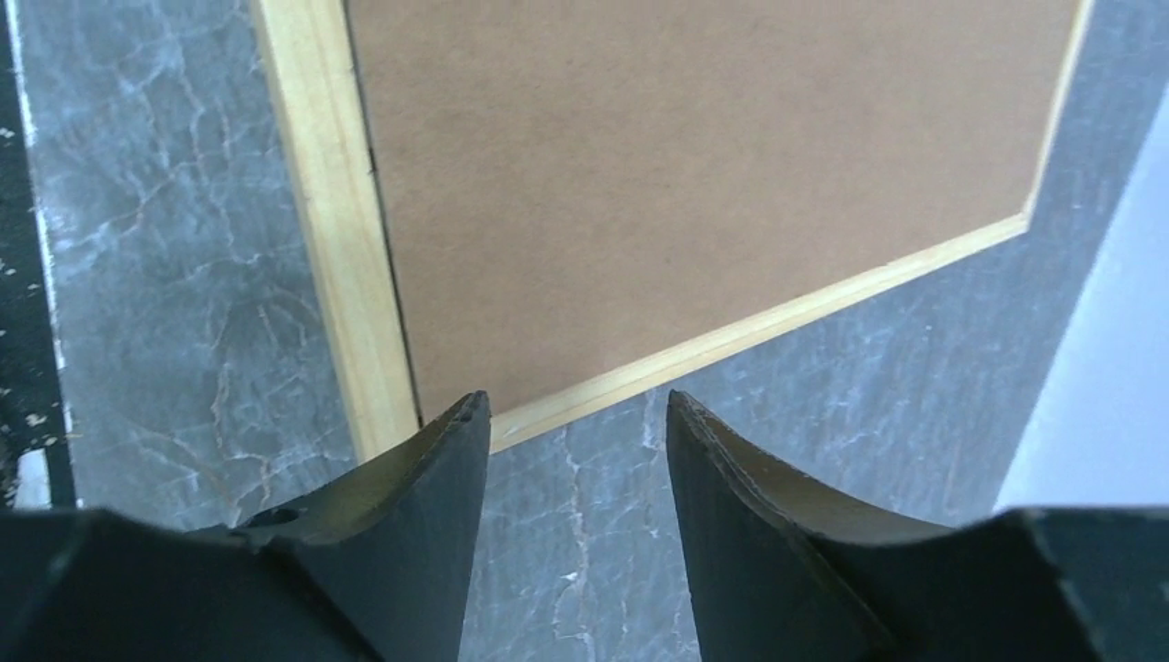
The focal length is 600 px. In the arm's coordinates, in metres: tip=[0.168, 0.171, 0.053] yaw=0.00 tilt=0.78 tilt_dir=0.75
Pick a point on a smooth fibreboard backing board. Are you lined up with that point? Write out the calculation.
Smooth fibreboard backing board: pixel (676, 171)
Going straight down, the gripper lands at: (512, 358)
Error right in the picture ~ 0.061 m
Error up in the picture ~ 0.048 m
Picture right, in the arm's axes = (cos(yaw), sin(yaw)) = (cos(0.00), sin(0.00)) = (1.000, 0.000)
Picture up, in the arm's axes = (-sin(yaw), cos(yaw)) = (0.000, 1.000)
Move = error right * picture right + error up * picture up = 0.061 * (1.000, 0.000) + 0.048 * (0.000, 1.000) = (0.061, 0.048) m
Goal = tip + move = (0.168, 0.171) + (0.061, 0.048) = (0.229, 0.219) m
Length of the move = sqrt(0.061**2 + 0.048**2) = 0.078 m
Lined up (within 0.02 m)? 0.078 >= 0.02, so no
